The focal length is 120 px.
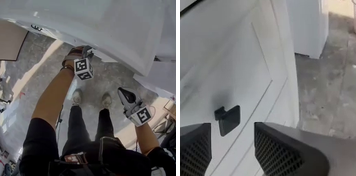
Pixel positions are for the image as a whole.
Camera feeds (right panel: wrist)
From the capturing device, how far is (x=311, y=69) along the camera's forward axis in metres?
0.785

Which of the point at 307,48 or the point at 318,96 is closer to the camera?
the point at 318,96

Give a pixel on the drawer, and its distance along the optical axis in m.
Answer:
(210, 81), 0.103 m

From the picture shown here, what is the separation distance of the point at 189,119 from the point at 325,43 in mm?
980

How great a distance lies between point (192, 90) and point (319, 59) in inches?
33.22

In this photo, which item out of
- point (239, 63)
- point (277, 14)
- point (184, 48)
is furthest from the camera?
point (277, 14)

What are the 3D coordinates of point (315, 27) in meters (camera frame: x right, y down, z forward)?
(0.284, -0.329, 0.658)

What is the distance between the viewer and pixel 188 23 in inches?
2.83

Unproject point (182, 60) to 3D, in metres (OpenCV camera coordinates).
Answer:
(-0.065, -0.020, 0.078)

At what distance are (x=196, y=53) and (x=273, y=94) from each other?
0.460ft

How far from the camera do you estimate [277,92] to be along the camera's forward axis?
8.46 inches

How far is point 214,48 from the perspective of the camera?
0.096 meters

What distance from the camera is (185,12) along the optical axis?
6.7 centimetres

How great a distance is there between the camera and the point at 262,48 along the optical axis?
0.143 metres

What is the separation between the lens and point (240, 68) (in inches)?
4.95

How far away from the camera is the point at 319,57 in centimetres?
81.5

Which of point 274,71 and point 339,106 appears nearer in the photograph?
point 274,71

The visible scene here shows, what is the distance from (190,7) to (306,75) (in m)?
0.758
